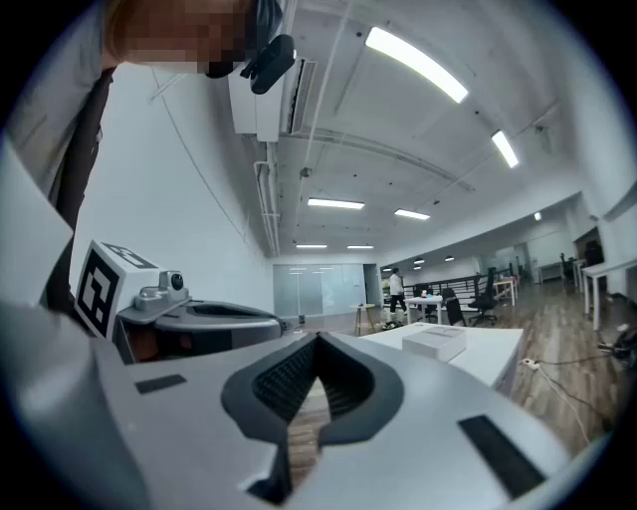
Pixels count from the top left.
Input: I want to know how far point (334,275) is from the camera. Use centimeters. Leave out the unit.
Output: 637.8
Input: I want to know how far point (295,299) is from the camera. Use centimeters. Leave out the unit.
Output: 595.0
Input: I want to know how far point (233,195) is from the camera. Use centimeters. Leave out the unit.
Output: 198.5
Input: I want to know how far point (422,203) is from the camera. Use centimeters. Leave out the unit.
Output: 394.0
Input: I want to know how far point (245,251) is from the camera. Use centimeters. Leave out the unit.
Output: 281.4
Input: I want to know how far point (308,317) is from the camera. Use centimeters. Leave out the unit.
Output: 573.4
